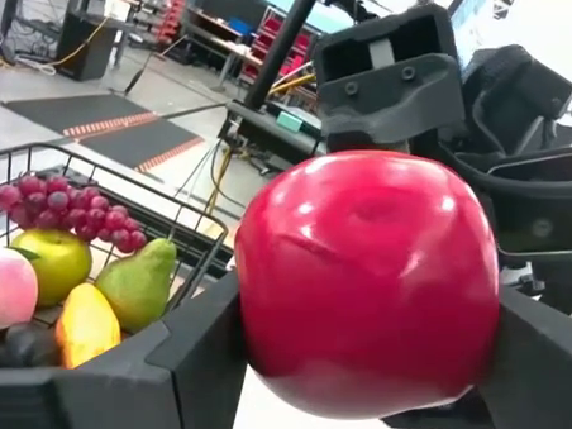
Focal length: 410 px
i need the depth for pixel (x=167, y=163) 9.8 ft.
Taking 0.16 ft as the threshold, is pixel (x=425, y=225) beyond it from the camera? Yes.
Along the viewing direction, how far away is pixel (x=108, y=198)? 2.1 ft.
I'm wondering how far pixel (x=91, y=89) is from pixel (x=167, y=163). 4.5 ft.
